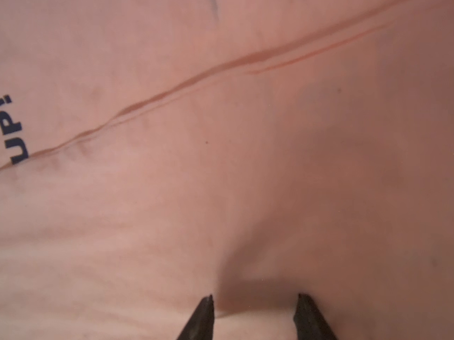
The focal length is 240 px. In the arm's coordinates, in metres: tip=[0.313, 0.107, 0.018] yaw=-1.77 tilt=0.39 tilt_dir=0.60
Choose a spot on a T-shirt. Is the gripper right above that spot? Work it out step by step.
T-shirt: at (251, 128)
Going straight down, the gripper lands at: (257, 298)
Gap right in the image ≈ -0.003 m
Gap up in the image ≈ 0.065 m
Image right, in the arm's axes = (cos(yaw), sin(yaw)) = (cos(-1.77), sin(-1.77)) = (-0.198, -0.980)
Image up, in the arm's axes = (-sin(yaw), cos(yaw)) = (0.980, -0.198)
Move = gap right · image right + gap up · image up = -0.003 · (-0.198, -0.980) + 0.065 · (0.980, -0.198) = (0.064, -0.010) m
Goal = tip + move = (0.313, 0.107) + (0.064, -0.010) = (0.377, 0.097) m
Distance to move = √(0.064² + (-0.010)²) = 0.065 m
Lined up (within 0.02 m)? 0.065 ≥ 0.02, so no
